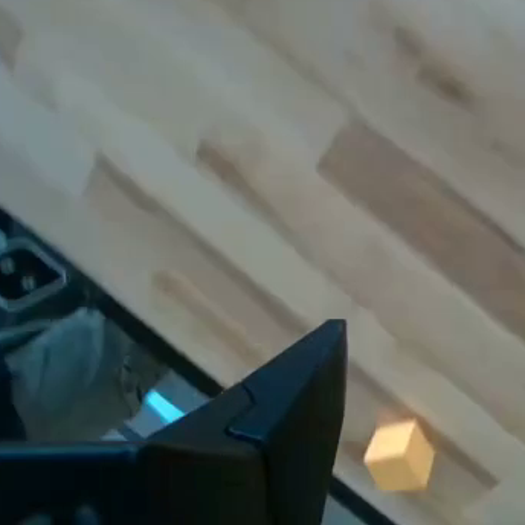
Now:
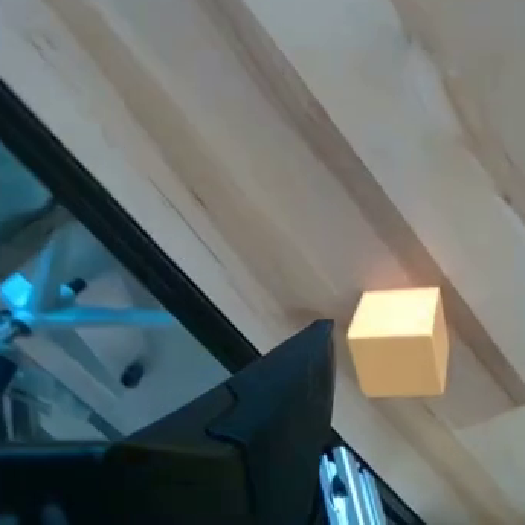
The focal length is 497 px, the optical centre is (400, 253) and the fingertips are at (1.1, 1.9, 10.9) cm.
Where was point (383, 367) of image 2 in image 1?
[387, 474]
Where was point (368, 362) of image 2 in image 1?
[380, 471]
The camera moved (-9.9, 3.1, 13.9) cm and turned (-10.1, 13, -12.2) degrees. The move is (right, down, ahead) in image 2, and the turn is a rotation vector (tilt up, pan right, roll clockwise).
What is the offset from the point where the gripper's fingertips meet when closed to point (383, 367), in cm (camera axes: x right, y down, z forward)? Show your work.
Match in image 1: (387, 474)
Lens distortion: small
With the camera's turn undone = (387, 474) rotated by (10.1, -13, 12.2) degrees = (239, 363)
Disparity in x = 239 - 383 = -144 px
Pixels from centre = 239 - 400 = -161 px
Depth = (focal length * move right - pixels from centre * move ahead) / disparity = (497 * (-9.9) - (-161) * 13.9) / (-144) = (-4920.3 - (-2237.9)) / (-144) = -2682.4 / (-144) = 18.6 cm
Right of the camera = (x - centre x) * depth / focal length = (383 - 400) * 18.6 / 497 = -0.6 cm
Down from the camera = (y - centre y) * depth / focal length = (367 - 253) * 18.6 / 497 = 4.3 cm
Offset = (right, down, depth) - fingertips = (-0.6, 4.3, 18.6) - (1.1, 1.9, 10.9) = (-1.7, 2.4, 7.7) cm
Would closing now pinch that exact spot? no
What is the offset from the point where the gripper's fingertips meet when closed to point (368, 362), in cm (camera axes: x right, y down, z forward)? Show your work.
Match in image 1: (380, 471)
Lens distortion: small
With the camera's turn undone = (380, 471) rotated by (10.1, -13, 12.2) degrees = (233, 360)
Disparity in x = 233 - 368 = -135 px
Pixels from centre = 233 - 400 = -167 px
Depth = (focal length * move right - pixels from centre * move ahead) / disparity = (497 * (-9.9) - (-167) * 13.9) / (-135) = (-4920.3 - (-2321.3)) / (-135) = -2599 / (-135) = 19.3 cm
Right of the camera = (x - centre x) * depth / focal length = (368 - 400) * 19.3 / 497 = -1.2 cm
Down from the camera = (y - centre y) * depth / focal length = (362 - 253) * 19.3 / 497 = 4.2 cm
Offset = (right, down, depth) - fingertips = (-1.2, 4.2, 19.3) - (1.1, 1.9, 10.9) = (-2.3, 2.3, 8.4) cm
Would closing now pinch that exact spot? no
